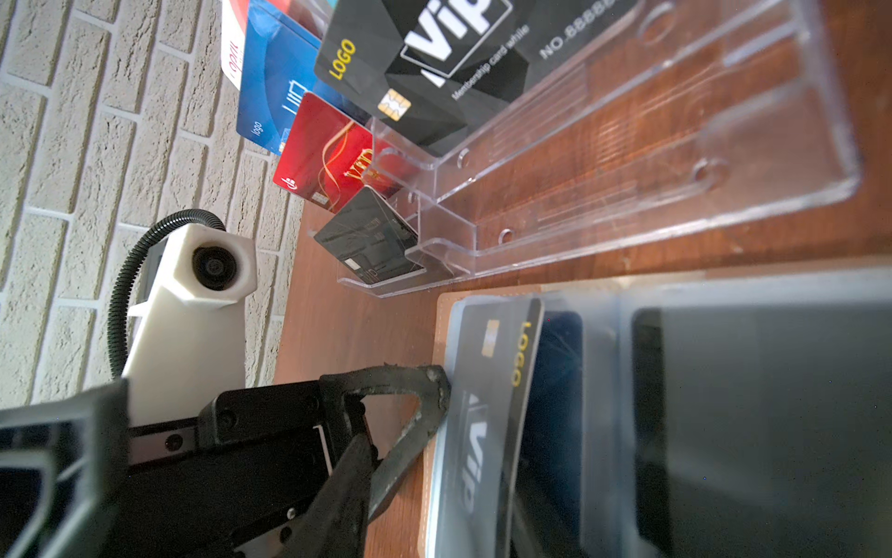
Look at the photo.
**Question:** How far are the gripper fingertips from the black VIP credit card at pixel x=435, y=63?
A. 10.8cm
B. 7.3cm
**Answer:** A

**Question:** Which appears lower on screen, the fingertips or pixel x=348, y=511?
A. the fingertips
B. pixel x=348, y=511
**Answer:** B

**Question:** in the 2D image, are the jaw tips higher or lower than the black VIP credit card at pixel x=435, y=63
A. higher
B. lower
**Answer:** B

